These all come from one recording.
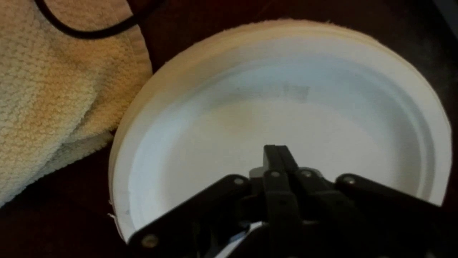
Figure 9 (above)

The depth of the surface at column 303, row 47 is 6.0in.
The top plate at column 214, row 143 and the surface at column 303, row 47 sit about 3.5in from each other.
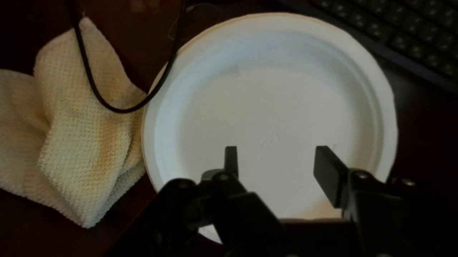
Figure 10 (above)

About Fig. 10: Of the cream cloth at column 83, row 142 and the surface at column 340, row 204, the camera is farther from the cream cloth at column 83, row 142.
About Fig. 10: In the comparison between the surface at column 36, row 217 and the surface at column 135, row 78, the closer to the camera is the surface at column 135, row 78.
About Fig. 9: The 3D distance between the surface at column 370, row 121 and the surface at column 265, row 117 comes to 3.0in.
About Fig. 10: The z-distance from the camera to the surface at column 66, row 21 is 10.1in.
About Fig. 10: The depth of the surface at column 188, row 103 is 10.2in.
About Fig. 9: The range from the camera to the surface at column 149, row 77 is 7.0in.
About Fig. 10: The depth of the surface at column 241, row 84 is 10.3in.
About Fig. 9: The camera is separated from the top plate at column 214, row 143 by 7.6in.
